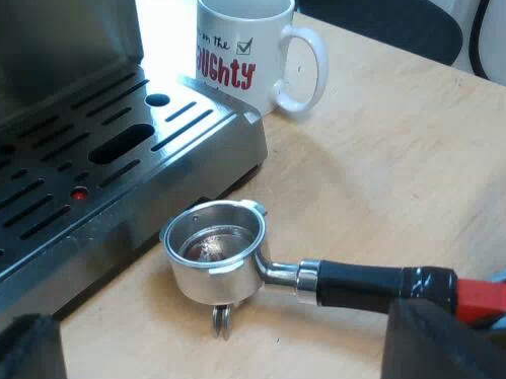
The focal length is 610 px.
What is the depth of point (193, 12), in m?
0.703
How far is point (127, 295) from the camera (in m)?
0.398
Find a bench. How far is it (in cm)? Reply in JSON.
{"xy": [382, 160], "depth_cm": 51.6}
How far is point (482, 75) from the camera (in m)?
1.392
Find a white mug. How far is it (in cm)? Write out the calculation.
Position in the image: (244, 43)
Edges: (197, 47), (326, 47)
Apparent size = 326 - 197 = 129 px
Actual size ~ 10.8 cm
Distance from the camera = focal length * actual size / apparent size = 610 * 10.8 / 129 = 51.1 cm
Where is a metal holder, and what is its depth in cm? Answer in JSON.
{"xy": [215, 250], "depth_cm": 37.7}
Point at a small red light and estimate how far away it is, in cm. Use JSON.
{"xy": [79, 195], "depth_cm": 38.7}
